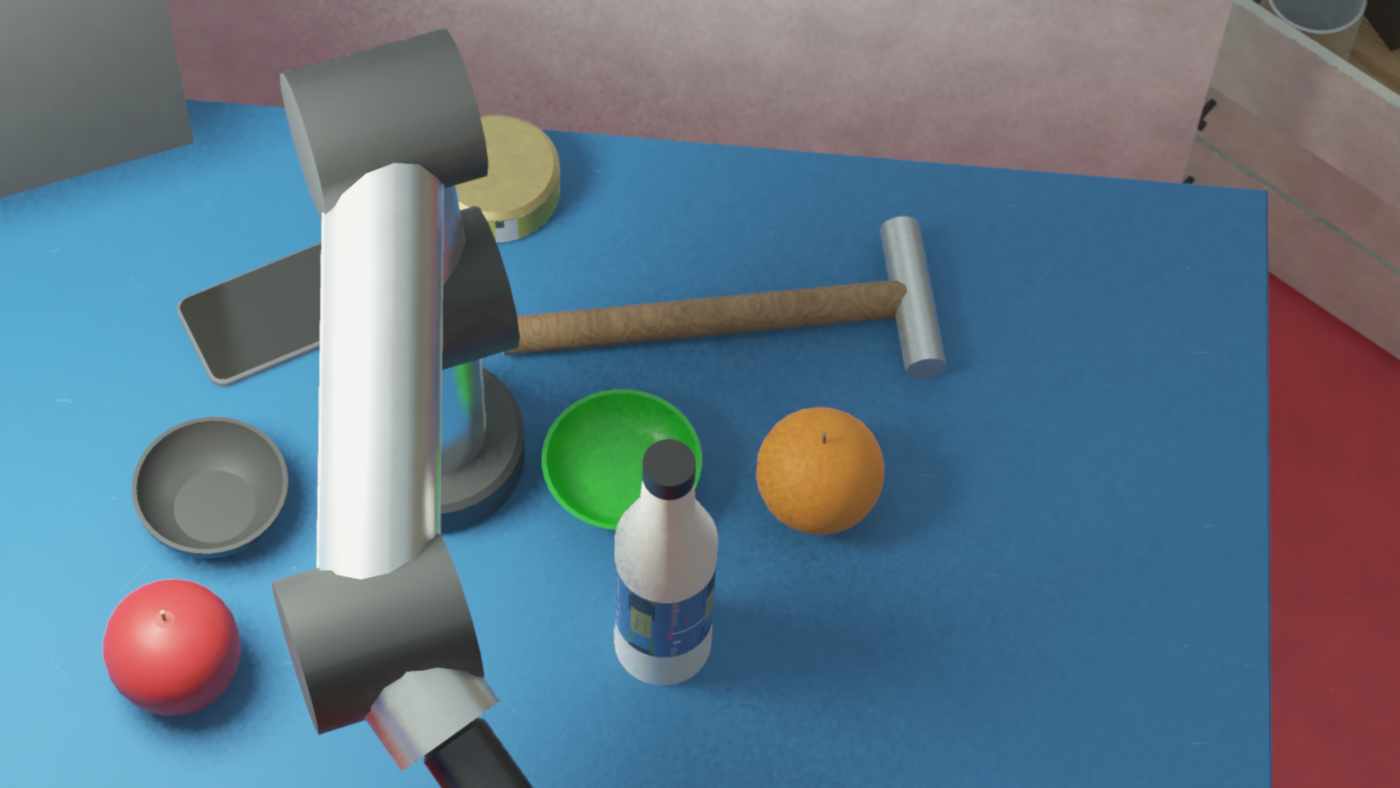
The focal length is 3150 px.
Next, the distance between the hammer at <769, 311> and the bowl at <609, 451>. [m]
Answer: 0.14
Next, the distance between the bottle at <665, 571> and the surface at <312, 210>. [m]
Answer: 0.44
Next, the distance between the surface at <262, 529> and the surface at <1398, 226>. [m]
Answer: 1.40
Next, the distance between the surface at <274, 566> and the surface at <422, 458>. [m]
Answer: 0.28
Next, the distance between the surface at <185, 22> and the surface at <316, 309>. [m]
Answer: 0.62
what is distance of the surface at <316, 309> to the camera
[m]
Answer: 2.06
